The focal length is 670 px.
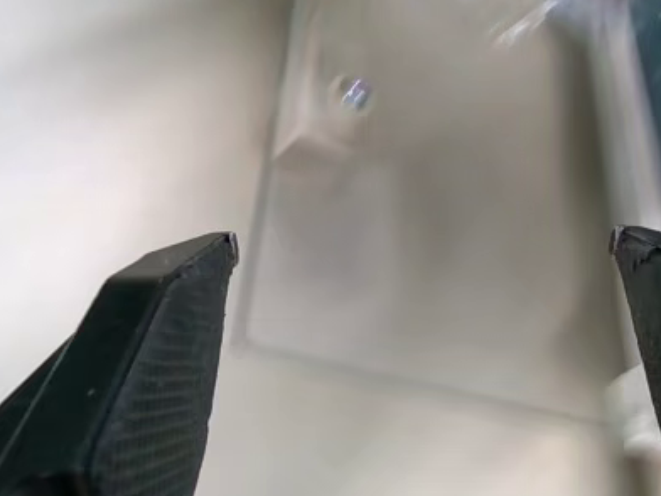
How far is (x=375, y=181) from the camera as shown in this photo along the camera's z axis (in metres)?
0.21

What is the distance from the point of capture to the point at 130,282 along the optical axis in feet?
0.26

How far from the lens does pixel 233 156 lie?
0.635ft

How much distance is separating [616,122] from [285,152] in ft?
0.40

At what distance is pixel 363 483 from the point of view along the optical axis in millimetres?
173

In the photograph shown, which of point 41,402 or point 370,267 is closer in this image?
point 41,402

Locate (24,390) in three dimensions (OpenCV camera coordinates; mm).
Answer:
(-29, 14, 69)

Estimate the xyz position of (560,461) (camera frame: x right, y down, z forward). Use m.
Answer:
(0.074, 0.069, 0.213)

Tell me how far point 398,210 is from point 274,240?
4.7 cm

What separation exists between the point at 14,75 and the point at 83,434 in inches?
5.59

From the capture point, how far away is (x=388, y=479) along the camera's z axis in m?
0.18

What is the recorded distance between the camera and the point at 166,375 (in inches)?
2.99

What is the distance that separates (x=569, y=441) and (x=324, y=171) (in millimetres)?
119

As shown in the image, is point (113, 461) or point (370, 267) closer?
point (113, 461)

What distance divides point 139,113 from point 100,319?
4.92 inches

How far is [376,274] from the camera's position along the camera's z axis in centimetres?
20.1

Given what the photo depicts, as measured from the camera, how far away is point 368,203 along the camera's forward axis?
20.9 centimetres

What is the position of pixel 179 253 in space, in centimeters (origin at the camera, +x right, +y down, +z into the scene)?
(-2.0, 0.1, 9.2)

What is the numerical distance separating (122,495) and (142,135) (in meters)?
0.14

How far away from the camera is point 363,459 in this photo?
176 mm
